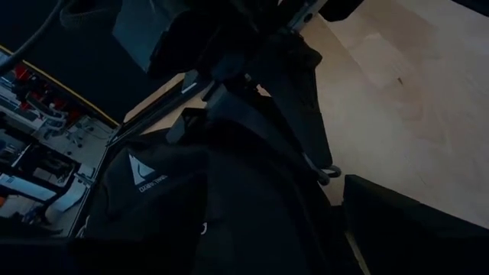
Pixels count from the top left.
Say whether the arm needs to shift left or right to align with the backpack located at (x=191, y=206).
My answer: left.
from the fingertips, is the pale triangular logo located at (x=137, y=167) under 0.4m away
Yes
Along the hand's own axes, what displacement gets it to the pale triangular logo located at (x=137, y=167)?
The gripper should go 0.115m left, 0.050m down and 0.116m forward.
